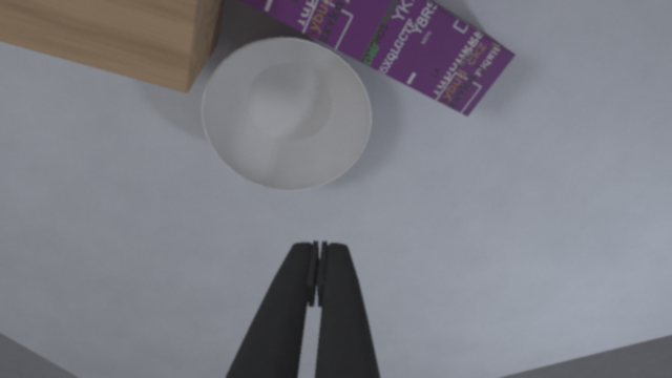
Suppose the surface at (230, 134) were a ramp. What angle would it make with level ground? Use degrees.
49°
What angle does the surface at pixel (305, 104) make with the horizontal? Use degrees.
0°
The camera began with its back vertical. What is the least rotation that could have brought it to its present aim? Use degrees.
53°
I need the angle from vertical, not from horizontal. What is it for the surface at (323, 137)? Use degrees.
55°
